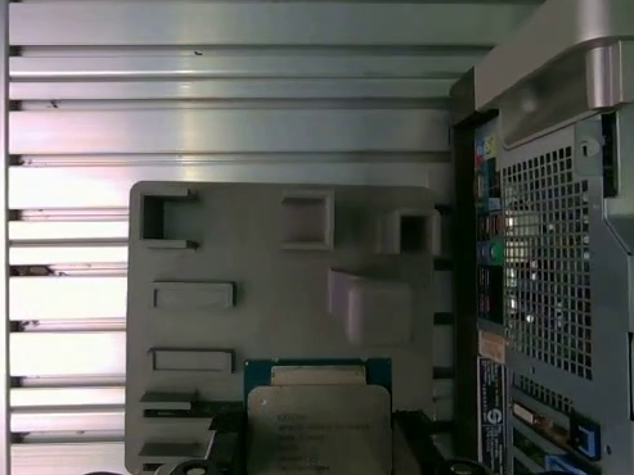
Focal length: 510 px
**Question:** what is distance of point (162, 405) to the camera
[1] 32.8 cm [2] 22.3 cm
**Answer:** [1]

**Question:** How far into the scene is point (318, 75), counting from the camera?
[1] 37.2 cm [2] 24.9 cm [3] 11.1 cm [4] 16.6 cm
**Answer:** [1]

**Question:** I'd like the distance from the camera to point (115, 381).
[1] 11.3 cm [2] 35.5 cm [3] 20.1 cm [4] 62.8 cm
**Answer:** [2]

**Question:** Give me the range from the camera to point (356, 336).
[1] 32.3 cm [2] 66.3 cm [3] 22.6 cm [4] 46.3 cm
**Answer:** [3]

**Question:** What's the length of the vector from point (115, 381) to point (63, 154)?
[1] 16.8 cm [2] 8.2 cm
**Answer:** [1]

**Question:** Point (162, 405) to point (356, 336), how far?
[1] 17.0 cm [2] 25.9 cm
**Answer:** [1]

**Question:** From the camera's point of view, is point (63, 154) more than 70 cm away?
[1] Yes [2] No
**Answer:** [2]

